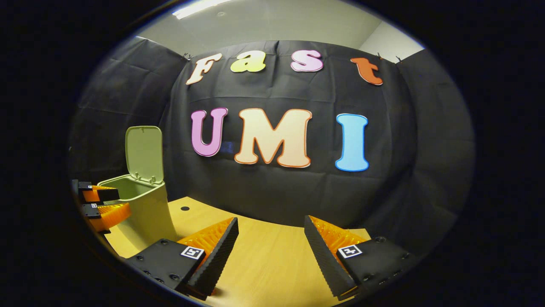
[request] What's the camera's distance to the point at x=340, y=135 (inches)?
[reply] approx. 20.1 in
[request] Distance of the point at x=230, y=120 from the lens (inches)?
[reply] approx. 24.7 in
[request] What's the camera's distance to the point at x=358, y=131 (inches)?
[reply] approx. 19.1 in
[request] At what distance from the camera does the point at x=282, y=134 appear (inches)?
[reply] approx. 22.3 in
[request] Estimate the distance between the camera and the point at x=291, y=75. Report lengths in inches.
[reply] approx. 21.9 in
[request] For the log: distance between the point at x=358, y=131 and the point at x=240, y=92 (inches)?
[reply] approx. 23.4 in
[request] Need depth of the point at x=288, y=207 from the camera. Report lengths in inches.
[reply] approx. 23.7 in
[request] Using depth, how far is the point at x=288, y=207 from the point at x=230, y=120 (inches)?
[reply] approx. 21.0 in
